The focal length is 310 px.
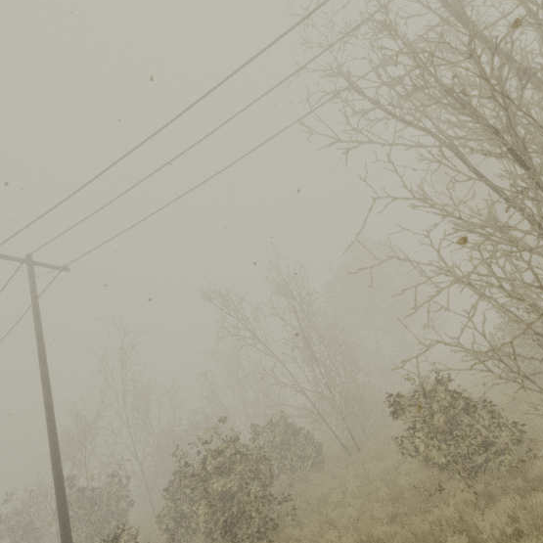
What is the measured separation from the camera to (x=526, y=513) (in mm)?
5896

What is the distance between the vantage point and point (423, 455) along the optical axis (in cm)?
822

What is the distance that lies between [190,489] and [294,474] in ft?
20.5

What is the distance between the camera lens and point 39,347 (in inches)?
407

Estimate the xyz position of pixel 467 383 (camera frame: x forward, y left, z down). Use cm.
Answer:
(1837, -1116, 643)

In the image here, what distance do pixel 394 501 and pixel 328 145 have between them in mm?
9698

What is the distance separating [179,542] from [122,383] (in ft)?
45.2

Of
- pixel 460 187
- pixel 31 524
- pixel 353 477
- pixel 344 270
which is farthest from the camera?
pixel 344 270

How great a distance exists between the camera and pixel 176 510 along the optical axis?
12419 millimetres

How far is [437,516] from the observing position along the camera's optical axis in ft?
22.0

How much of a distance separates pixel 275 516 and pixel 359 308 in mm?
26076

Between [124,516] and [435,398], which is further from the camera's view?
[124,516]

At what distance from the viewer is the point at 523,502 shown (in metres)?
6.85

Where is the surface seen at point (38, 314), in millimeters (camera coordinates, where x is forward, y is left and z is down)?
(10875, 8403, 1566)

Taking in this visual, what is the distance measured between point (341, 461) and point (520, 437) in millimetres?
11838

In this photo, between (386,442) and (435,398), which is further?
(386,442)

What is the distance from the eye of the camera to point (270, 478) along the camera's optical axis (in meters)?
11.7

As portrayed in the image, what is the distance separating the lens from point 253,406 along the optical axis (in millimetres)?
26308

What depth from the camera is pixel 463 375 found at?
67.8ft

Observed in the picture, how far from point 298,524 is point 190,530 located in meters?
5.14

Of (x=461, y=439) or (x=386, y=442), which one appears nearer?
(x=461, y=439)

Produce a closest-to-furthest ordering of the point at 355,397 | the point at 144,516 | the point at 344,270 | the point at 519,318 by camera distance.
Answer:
the point at 519,318 → the point at 355,397 → the point at 144,516 → the point at 344,270
